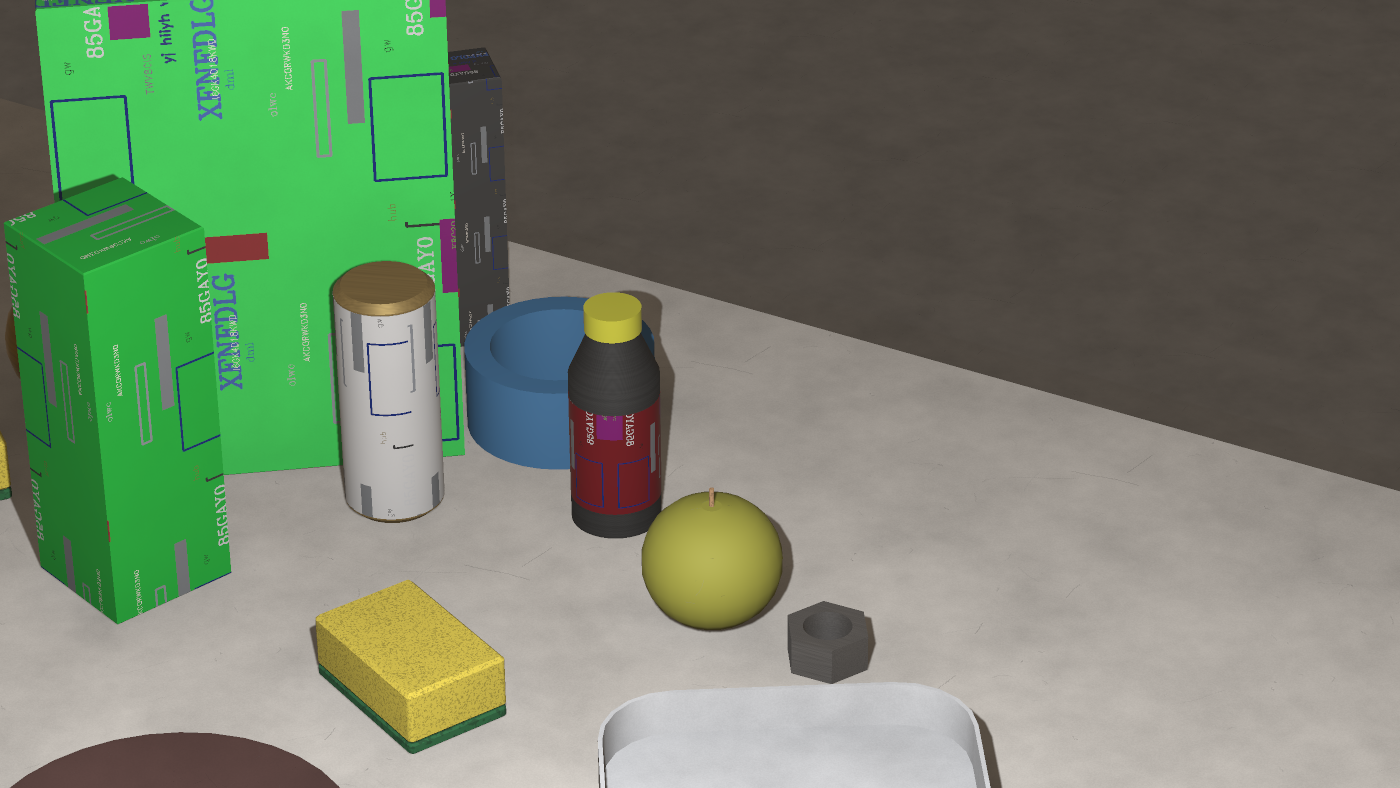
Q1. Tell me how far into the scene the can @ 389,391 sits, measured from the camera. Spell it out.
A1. Two hundred thirteen centimetres

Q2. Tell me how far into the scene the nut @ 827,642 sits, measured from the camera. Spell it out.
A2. Two hundred four centimetres

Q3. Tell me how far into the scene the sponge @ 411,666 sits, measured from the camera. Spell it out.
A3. Two hundred centimetres

